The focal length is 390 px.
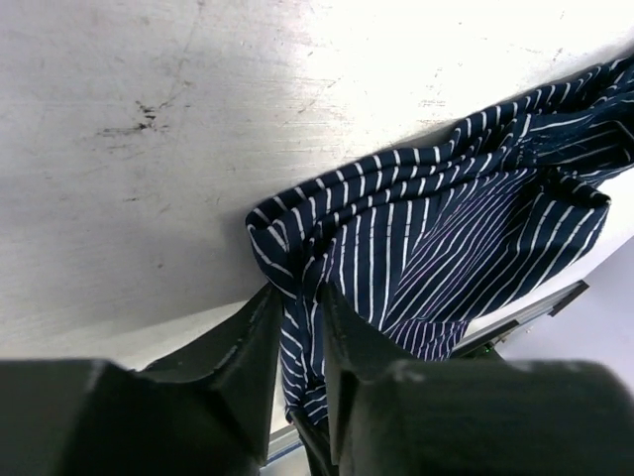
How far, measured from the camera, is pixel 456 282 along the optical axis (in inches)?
8.41

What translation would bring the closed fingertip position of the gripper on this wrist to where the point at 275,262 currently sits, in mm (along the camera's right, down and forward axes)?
(-8, -11, -24)

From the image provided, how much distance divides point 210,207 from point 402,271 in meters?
0.09

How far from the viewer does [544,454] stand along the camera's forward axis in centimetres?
2.9

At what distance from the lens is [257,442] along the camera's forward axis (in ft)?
0.28

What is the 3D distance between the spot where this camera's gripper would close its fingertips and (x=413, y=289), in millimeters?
75

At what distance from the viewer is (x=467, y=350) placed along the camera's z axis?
0.53 metres

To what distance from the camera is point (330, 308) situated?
0.11 metres

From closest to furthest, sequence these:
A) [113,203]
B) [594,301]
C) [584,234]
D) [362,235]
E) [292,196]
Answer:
[113,203] → [292,196] → [362,235] → [584,234] → [594,301]

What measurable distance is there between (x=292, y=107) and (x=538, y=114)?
0.353ft

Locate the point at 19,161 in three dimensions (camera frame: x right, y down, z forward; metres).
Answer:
(-0.055, -0.015, 0.072)

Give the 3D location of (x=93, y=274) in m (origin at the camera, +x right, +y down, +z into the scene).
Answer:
(-0.058, 0.008, 0.101)

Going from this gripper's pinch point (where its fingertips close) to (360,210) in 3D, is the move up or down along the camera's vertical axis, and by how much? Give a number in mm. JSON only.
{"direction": "up", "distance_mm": 28}

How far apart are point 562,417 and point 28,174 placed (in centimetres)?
9.1

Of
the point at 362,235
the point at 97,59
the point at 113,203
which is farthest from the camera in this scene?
the point at 362,235

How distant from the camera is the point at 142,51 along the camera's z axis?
69 mm

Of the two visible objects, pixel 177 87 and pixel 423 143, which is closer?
pixel 177 87

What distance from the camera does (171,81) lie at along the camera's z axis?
0.248 feet

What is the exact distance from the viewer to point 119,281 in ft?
0.35

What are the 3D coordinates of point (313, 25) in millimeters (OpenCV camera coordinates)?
(0, -46, 82)

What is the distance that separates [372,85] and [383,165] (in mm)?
29

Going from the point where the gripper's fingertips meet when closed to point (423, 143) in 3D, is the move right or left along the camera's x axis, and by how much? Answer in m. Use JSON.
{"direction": "right", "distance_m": 0.042}

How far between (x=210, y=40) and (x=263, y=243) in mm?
59

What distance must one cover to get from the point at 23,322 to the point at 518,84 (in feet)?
0.56

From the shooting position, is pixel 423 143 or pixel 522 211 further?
pixel 522 211

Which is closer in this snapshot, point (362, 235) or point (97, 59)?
point (97, 59)

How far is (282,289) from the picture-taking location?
5.44 inches
